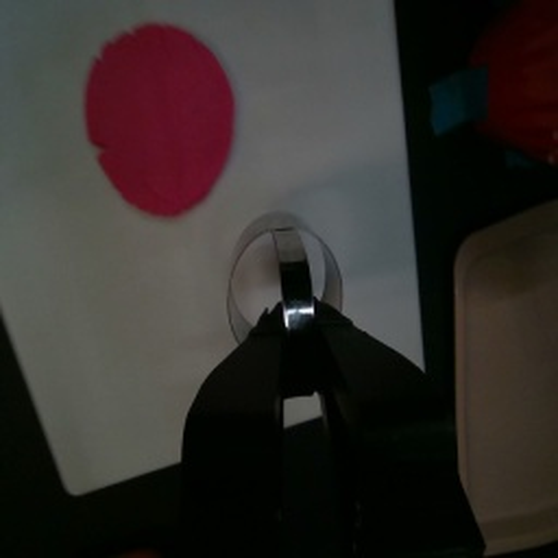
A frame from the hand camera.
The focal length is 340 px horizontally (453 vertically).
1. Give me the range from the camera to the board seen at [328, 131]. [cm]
Estimated at 20 centimetres.
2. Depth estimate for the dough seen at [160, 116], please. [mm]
Roughly 185 millimetres from the viewpoint.
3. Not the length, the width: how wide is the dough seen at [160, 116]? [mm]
I'd put it at 78 millimetres.
